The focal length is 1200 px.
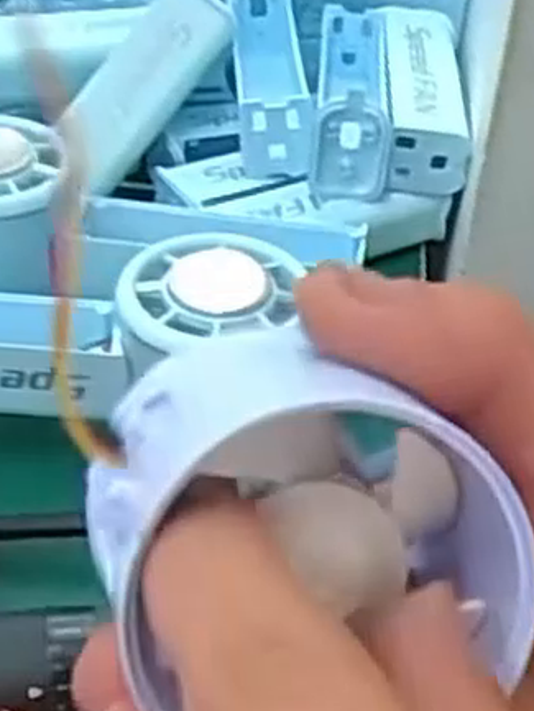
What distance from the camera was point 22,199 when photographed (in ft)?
1.23

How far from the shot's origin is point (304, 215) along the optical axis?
1.457 feet

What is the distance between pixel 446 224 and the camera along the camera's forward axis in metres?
0.47

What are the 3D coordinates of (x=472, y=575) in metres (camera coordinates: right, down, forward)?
(0.028, 0.030, 0.162)

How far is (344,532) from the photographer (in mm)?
149

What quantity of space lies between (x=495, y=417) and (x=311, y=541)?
0.03m

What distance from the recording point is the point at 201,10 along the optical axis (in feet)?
1.52

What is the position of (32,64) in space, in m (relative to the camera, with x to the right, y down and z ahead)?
(-0.090, -0.111, 0.474)

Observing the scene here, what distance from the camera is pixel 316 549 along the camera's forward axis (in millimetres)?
148

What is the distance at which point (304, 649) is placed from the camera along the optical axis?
110 mm

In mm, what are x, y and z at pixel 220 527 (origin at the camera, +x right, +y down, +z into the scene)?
(-5, 19, 134)

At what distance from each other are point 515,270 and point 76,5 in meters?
0.21

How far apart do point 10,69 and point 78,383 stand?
174 mm

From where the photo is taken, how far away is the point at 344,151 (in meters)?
0.44

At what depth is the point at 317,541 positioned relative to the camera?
0.15 metres
